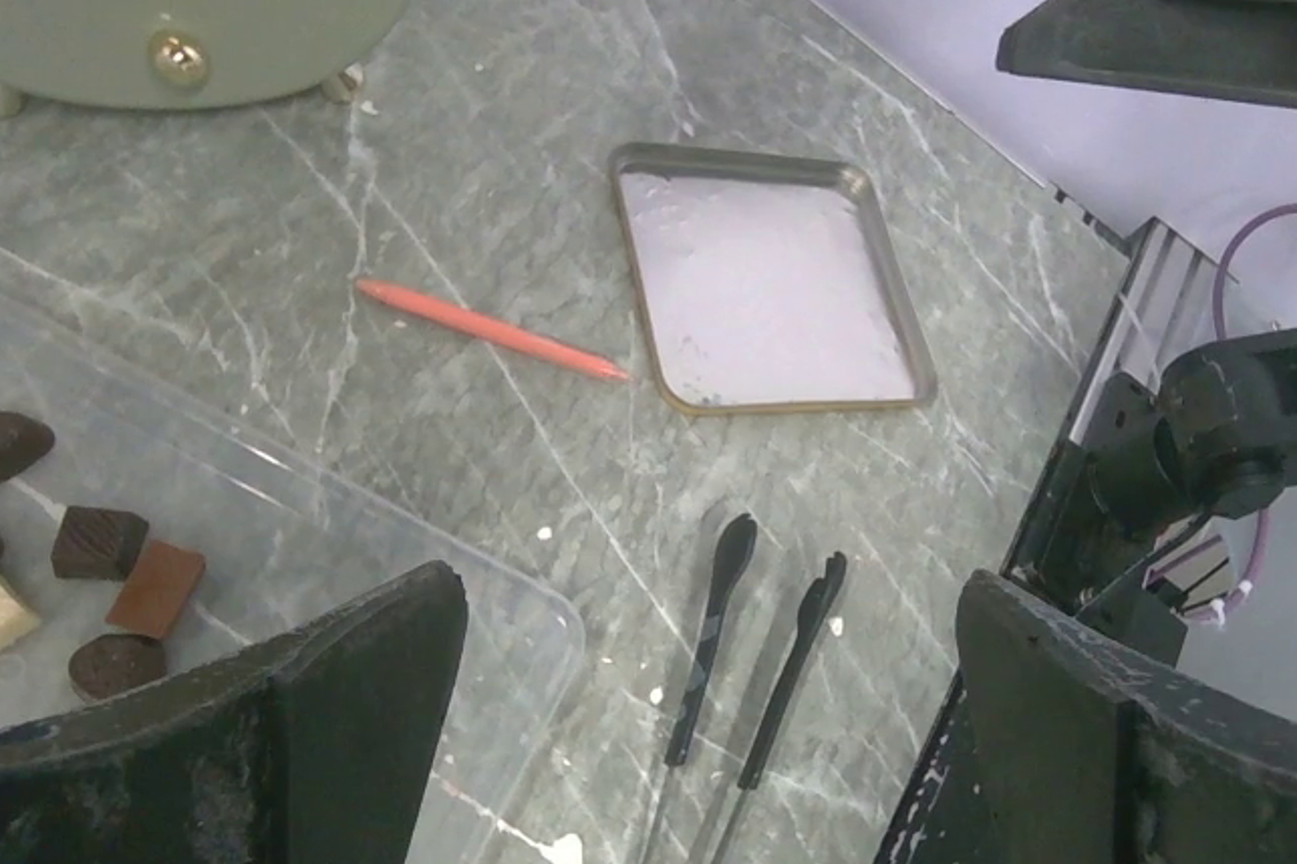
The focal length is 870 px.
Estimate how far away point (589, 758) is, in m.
0.39
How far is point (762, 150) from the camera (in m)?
0.59
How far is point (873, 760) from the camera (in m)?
0.44
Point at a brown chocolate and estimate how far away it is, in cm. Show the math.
Position in the image: (158, 589)
Edge pixels: (135, 631), (180, 547)
Span in pixels = √((180 − 135)² + (631 − 547)²) = 95 px
Actual span ≈ 3.5 cm
Depth = focal length × actual span / span in pixels = 870 × 3.5 / 95 = 32.1 cm
